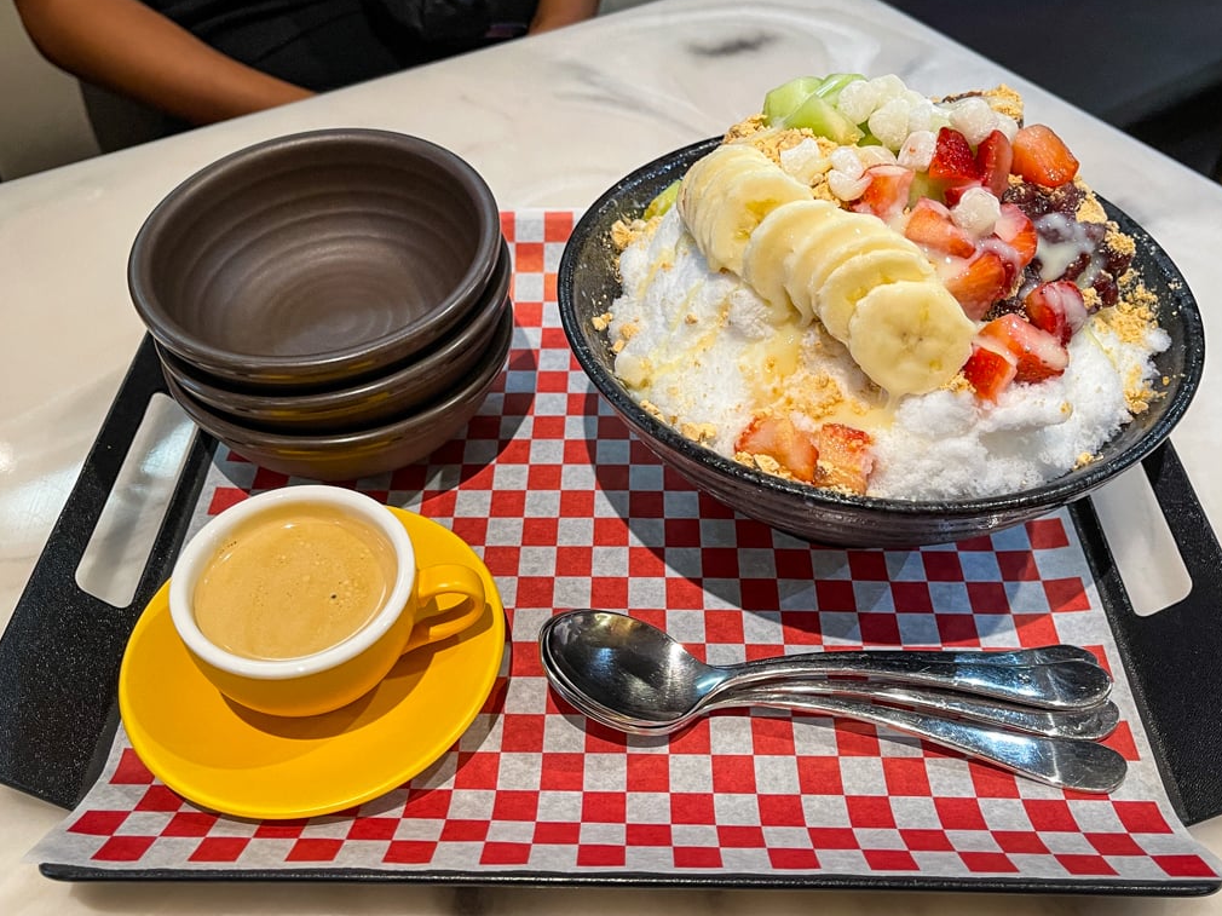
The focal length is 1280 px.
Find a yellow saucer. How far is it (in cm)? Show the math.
Pixel: (317, 743)
Edges: (137, 753), (497, 674)
Size in pixels = sqrt((497 - 137)^2 + (753 - 674)^2) = 369 px
Physical size ≈ 12.2 cm
Distance from the camera = focal length * physical size / size in pixels = 1280 * 12.2 / 369 = 42.3 cm
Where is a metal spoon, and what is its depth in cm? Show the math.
Pixel: (914, 724)
Edges: (548, 675), (1128, 767)
Size in pixels = sqrt((1128 - 548)^2 + (767 - 675)^2) = 587 px
Physical size ≈ 19.5 cm
Distance from the camera = focal length * physical size / size in pixels = 1280 * 19.5 / 587 = 42.5 cm
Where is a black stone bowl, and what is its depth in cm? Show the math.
Pixel: (828, 506)
Edges: (571, 345), (1151, 449)
Size in pixels = sqrt((1151 - 571)^2 + (449 - 345)^2) = 589 px
Physical size ≈ 20.2 cm
Distance from the camera = focal length * physical size / size in pixels = 1280 * 20.2 / 589 = 43.9 cm
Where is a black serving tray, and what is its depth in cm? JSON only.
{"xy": [85, 652], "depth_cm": 44.7}
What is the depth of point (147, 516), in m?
0.506
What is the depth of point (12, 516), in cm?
50.8
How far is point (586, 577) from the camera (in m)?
0.484
